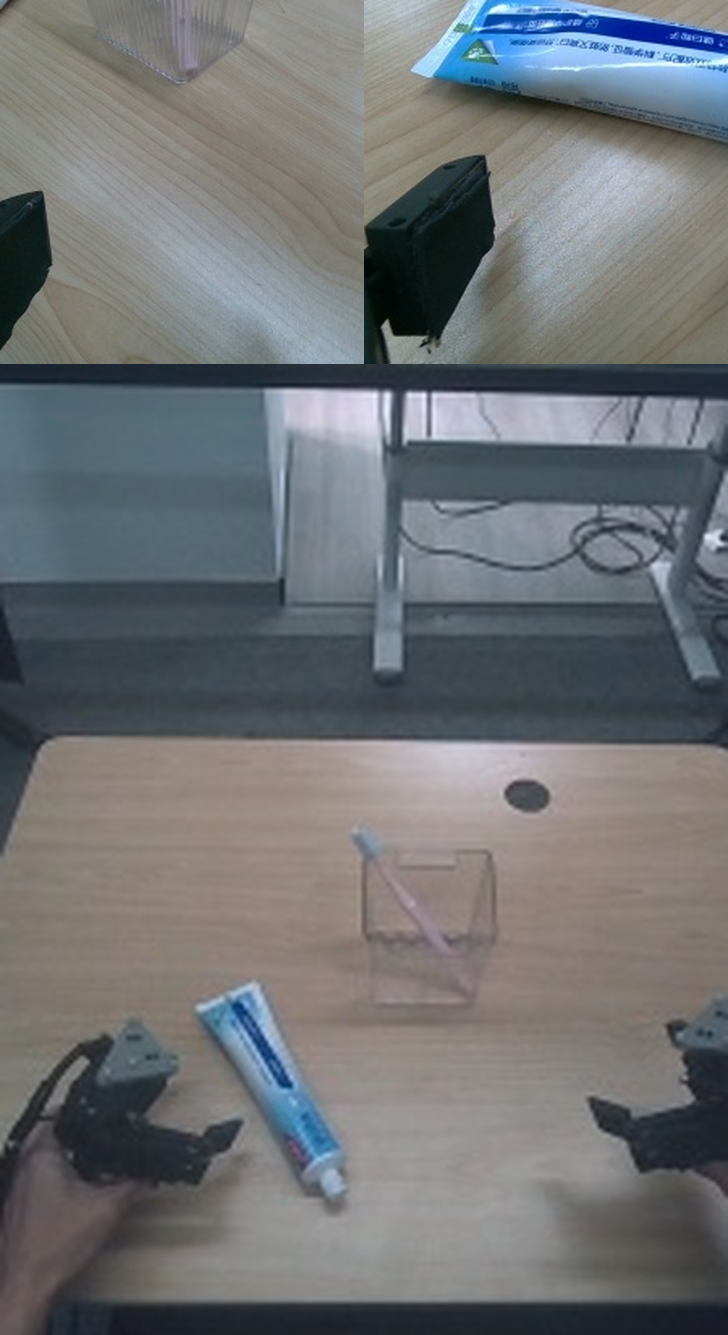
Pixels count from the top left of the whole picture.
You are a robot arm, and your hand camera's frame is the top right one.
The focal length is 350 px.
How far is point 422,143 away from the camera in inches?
5.56

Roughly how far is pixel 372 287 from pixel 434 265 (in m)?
0.011

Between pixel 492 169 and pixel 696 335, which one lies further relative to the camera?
pixel 492 169

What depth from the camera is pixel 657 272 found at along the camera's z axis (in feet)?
0.370

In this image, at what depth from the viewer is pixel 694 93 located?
11.1 centimetres

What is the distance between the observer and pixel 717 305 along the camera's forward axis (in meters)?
0.106

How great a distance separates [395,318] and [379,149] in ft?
0.271

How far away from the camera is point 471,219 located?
0.296 ft

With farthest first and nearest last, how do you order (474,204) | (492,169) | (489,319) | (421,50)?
(421,50) > (492,169) > (489,319) > (474,204)

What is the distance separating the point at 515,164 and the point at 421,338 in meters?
0.063

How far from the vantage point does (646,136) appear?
135 millimetres

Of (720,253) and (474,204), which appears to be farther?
(720,253)

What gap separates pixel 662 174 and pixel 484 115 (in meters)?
0.073

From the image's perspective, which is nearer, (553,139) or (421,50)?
(553,139)

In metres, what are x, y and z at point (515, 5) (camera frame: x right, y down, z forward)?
(-0.012, -0.073, 0.149)

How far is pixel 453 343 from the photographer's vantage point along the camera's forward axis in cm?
11.1

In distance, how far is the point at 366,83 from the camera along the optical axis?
15.6 cm

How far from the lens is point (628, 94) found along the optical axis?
0.119m

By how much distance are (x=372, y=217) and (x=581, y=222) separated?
0.070 m

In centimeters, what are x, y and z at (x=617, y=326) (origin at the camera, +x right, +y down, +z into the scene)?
(2.2, 4.5, 10.7)

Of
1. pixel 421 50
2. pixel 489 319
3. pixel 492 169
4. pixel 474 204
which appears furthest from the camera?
pixel 421 50

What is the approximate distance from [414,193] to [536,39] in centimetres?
8.0

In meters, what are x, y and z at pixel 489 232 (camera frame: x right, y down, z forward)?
(-0.015, 0.014, 0.100)
